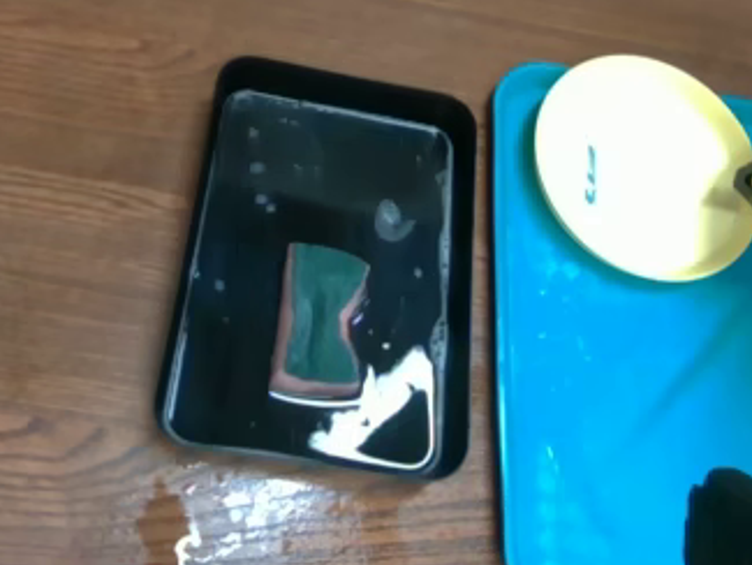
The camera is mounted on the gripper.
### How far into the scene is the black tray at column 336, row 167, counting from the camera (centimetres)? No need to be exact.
About 54 cm.

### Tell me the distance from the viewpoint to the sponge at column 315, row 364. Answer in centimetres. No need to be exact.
Somewhere near 47 cm.

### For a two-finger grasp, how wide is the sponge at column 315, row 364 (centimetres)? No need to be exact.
About 5 cm.

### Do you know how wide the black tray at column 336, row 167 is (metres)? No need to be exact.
Somewhere near 0.19 m.

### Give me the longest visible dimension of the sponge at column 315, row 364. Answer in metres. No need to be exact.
Estimated 0.10 m.

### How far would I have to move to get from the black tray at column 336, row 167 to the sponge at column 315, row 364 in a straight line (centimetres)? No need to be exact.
My estimate is 14 cm.

